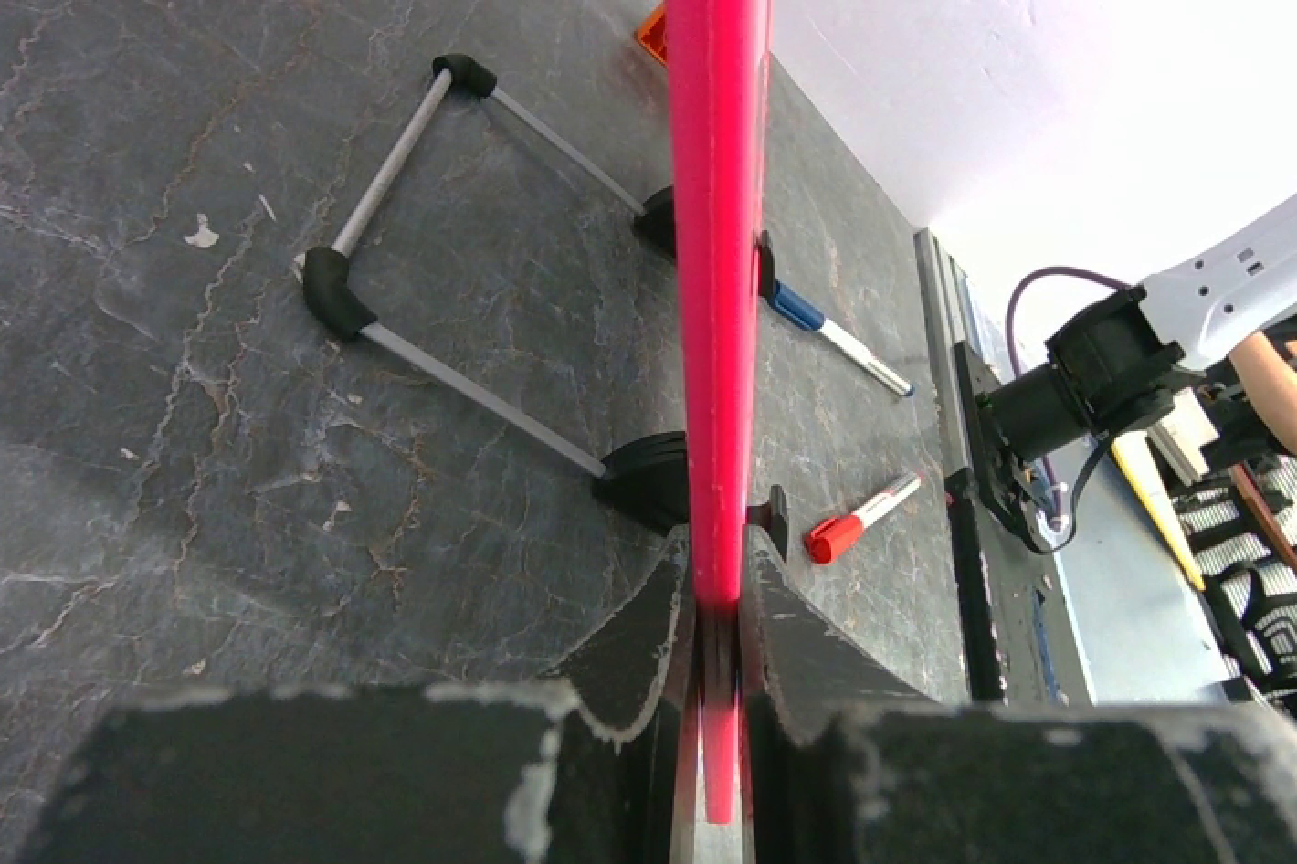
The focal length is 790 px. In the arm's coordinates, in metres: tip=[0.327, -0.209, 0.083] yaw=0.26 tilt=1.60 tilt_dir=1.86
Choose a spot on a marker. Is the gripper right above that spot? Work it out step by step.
Marker: at (784, 300)
Going straight down, the gripper lands at: (494, 679)
Gap right in the picture ≈ 0.123 m
Gap up in the picture ≈ 0.259 m
Picture right, in the arm's axes = (cos(yaw), sin(yaw)) = (cos(0.26), sin(0.26)) = (0.966, 0.257)
Picture up, in the arm's axes = (-sin(yaw), cos(yaw)) = (-0.257, 0.966)
Move = gap right × picture right + gap up × picture up = 0.123 × (0.966, 0.257) + 0.259 × (-0.257, 0.966) = (0.052, 0.282) m
New position = tip + move = (0.327, -0.209) + (0.052, 0.282) = (0.379, 0.073) m
Length of the move = √(0.052² + 0.282²) = 0.287 m
Lined up (within 0.02 m)? 0.287 ≥ 0.02, so no
